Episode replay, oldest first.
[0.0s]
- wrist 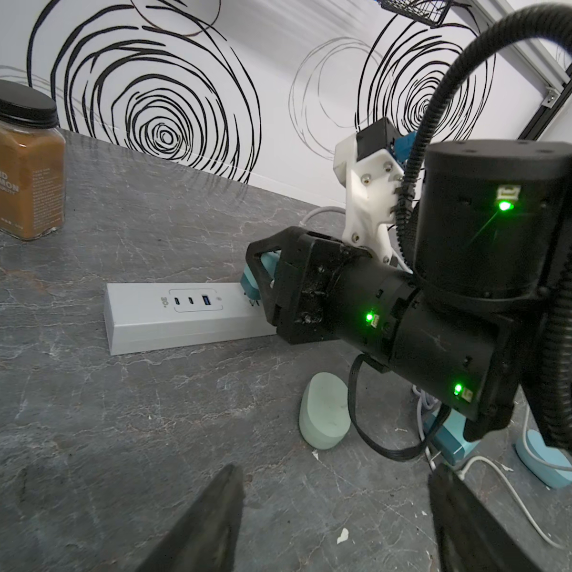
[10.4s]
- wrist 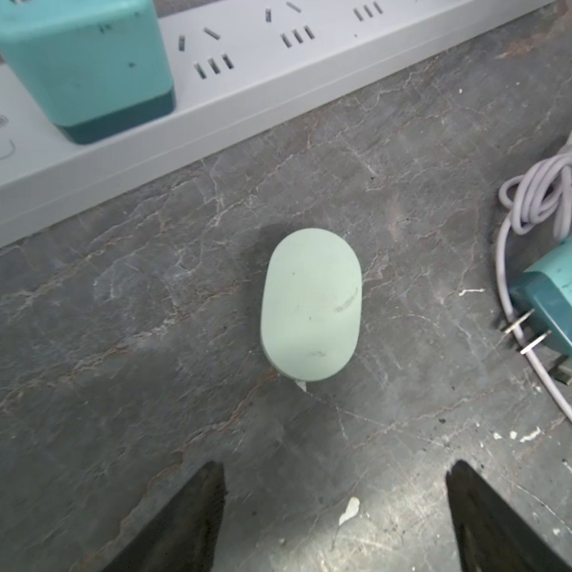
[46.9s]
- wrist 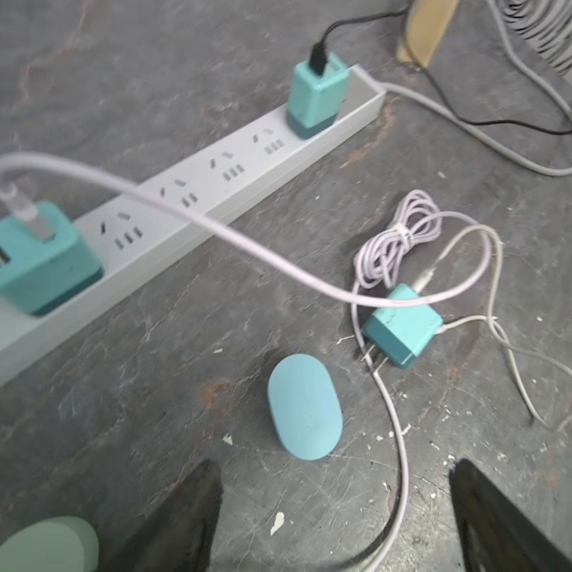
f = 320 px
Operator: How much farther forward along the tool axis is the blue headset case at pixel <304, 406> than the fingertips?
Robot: about 0.081 m
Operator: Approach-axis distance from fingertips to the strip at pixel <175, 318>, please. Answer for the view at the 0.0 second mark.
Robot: about 0.151 m
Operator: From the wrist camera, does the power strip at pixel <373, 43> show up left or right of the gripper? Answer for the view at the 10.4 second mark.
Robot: right
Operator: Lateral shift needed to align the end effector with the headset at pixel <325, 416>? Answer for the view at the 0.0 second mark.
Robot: left 0.006 m
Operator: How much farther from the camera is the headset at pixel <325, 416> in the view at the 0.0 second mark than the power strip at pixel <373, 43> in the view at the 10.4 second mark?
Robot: 0.095 m
